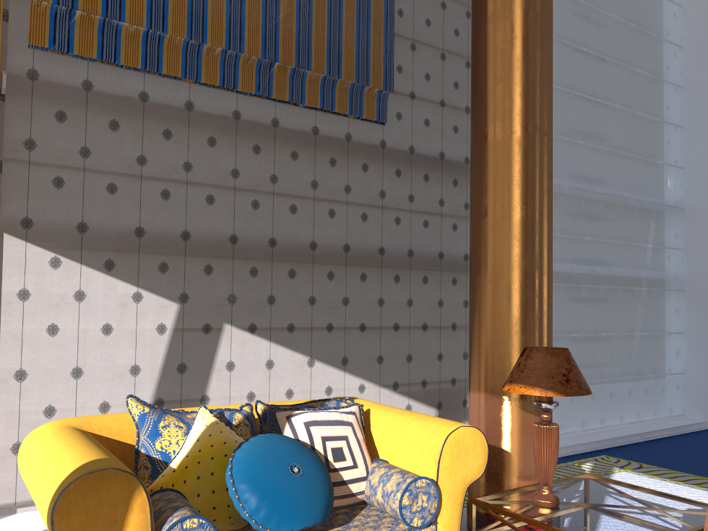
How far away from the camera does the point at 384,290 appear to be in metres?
5.34

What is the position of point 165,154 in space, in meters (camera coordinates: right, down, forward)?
(-1.27, -0.75, 4.36)

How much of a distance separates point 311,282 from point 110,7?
2288 mm

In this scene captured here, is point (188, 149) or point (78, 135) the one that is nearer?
point (78, 135)

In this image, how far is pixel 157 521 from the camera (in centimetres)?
222

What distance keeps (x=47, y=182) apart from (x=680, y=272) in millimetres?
6922

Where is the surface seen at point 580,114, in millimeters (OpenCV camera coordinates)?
(2363, -1575, 6675)

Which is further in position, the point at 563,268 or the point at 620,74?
the point at 620,74

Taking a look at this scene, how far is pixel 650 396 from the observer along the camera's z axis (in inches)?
283

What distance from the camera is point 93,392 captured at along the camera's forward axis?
4.03 meters

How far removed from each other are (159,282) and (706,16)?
718 centimetres

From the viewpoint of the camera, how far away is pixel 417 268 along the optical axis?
219 inches

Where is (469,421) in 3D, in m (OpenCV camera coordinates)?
(0.71, 0.95, 3.87)

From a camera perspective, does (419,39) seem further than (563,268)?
No

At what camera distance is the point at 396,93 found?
551 centimetres

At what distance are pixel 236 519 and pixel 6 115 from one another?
277 cm

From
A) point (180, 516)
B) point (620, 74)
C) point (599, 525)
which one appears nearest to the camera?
point (180, 516)

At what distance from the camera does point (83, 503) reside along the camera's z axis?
1992 mm

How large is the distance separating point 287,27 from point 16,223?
232cm

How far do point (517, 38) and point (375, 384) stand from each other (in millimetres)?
2850

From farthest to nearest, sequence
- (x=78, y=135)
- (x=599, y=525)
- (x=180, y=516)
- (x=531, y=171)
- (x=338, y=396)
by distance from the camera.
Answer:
(x=599, y=525) → (x=338, y=396) → (x=78, y=135) → (x=531, y=171) → (x=180, y=516)

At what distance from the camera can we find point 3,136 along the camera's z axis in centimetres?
389

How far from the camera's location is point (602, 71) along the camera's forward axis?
6930 millimetres
